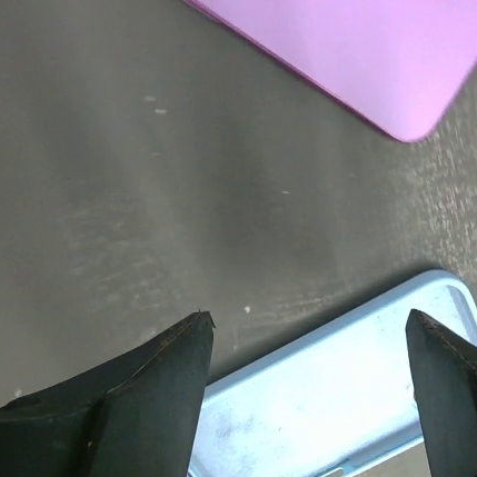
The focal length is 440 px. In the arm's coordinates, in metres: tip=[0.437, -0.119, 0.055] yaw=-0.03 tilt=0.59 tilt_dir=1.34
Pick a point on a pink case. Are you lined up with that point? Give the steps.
Pink case: pixel (396, 60)
Where the gripper would land: (297, 287)
Error right in the image ~ 0.035 m
Error up in the image ~ 0.087 m
Image right, in the arm's axes = (cos(yaw), sin(yaw)) = (cos(-0.03), sin(-0.03)) = (1.000, -0.030)
Image up, in the arm's axes = (-sin(yaw), cos(yaw)) = (0.030, 1.000)
Move = error right * image right + error up * image up = 0.035 * (1.000, -0.030) + 0.087 * (0.030, 1.000) = (0.038, 0.086) m
New position = tip + move = (0.437, -0.119) + (0.038, 0.086) = (0.475, -0.033) m
Distance to move = sqrt(0.038**2 + 0.086**2) = 0.094 m
Lined up (within 0.02 m)? 0.094 >= 0.02, so no
